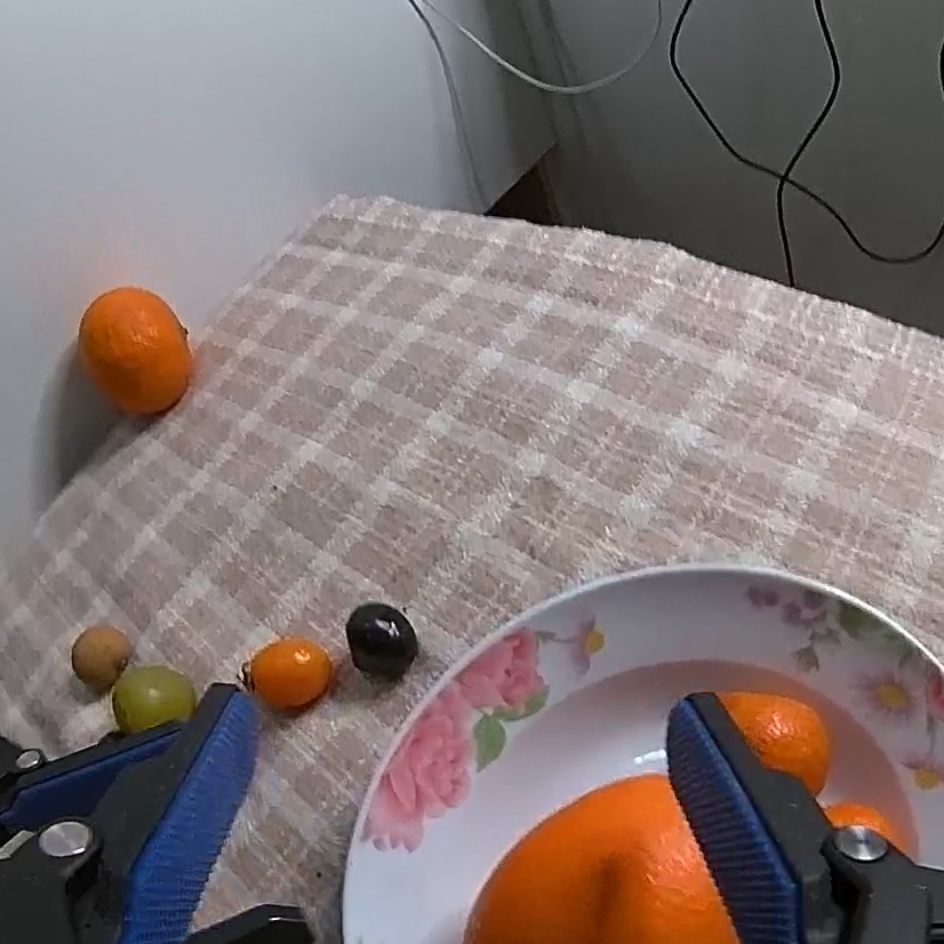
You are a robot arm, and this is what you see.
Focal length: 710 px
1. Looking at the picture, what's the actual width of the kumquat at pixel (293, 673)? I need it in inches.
1 in
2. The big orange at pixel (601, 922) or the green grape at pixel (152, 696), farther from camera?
the green grape
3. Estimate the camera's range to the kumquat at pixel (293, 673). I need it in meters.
0.24 m
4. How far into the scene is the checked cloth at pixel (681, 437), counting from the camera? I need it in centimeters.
25 cm
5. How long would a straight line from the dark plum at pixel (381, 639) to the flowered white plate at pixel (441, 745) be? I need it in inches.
2 in
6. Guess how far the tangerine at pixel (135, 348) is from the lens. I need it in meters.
0.34 m
